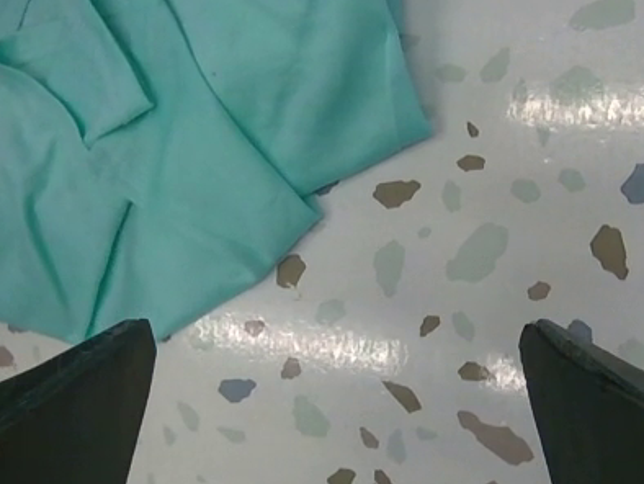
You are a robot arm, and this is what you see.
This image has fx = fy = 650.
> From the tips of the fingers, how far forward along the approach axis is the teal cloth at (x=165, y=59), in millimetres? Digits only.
151
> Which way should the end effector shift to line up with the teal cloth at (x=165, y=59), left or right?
left
